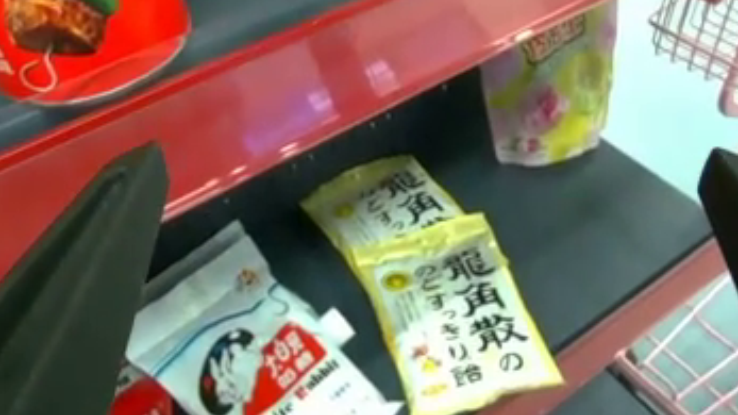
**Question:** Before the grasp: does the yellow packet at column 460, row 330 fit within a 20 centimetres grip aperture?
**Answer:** Yes.

